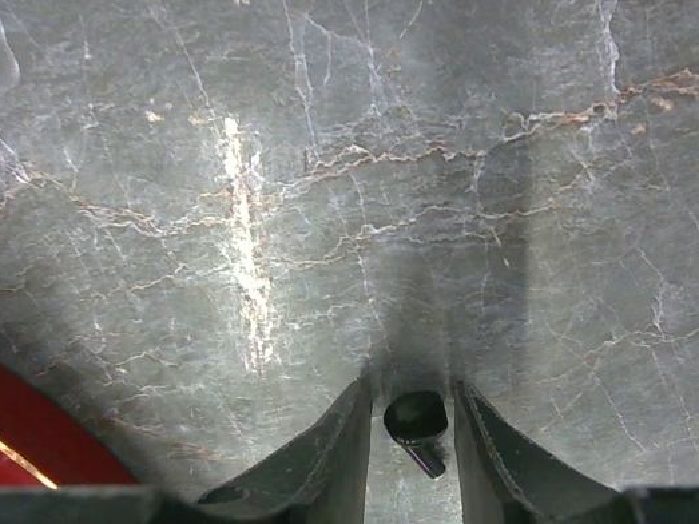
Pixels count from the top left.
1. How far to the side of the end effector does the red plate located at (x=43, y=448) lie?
Left: 9.9 centimetres.
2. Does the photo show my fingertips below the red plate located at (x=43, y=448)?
No.
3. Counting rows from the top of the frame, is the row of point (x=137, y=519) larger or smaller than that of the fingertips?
Larger.
